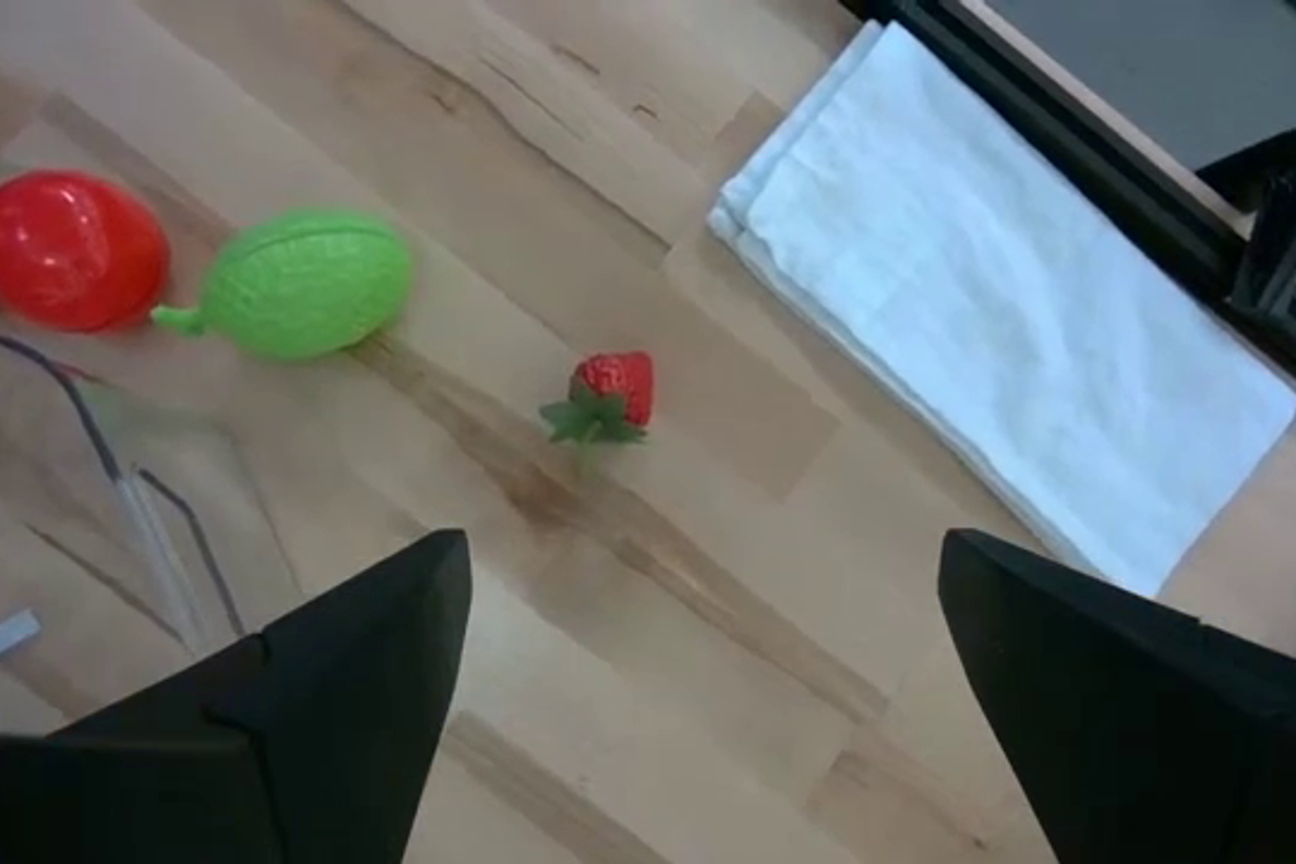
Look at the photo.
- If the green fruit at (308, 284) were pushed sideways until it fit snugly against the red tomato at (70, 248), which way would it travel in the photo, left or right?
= left
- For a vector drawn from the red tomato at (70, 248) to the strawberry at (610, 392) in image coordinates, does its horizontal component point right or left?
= right
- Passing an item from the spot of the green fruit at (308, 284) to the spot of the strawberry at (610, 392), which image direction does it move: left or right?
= right
